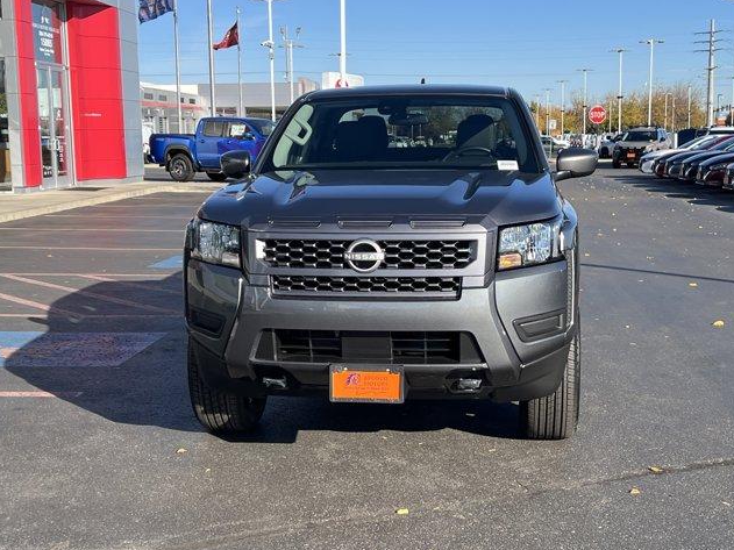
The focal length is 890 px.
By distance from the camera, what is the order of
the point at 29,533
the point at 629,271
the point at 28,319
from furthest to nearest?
the point at 629,271 > the point at 28,319 > the point at 29,533

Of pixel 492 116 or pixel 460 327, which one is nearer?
pixel 460 327

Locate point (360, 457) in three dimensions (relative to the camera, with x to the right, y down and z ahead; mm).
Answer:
(-35, 906, 4410)

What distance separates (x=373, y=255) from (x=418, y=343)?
426 mm

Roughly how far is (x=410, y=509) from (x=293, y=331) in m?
0.91

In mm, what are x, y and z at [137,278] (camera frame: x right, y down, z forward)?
(-2530, 38, 9814)

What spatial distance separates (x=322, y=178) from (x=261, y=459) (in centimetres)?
146

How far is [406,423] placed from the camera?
4.92m

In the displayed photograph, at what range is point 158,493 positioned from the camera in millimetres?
3978

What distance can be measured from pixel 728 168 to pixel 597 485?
17.7 meters

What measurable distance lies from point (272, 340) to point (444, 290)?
771 mm

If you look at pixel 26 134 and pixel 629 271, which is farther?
pixel 26 134

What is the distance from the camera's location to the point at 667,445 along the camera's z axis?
451cm

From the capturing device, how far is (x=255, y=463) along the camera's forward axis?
14.3 ft

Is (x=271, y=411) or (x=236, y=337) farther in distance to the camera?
(x=271, y=411)

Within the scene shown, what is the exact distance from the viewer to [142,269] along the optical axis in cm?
1049

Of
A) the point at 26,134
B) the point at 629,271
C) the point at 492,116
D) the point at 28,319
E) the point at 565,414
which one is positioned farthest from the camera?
the point at 26,134

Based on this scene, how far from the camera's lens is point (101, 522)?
3.69 meters

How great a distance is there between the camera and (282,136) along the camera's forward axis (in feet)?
18.1

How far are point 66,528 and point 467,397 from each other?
1769 mm

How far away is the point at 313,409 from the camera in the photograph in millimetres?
5172

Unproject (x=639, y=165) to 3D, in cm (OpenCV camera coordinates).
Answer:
(1151, -463, 3759)

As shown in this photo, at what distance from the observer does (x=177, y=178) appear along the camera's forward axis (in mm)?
28537
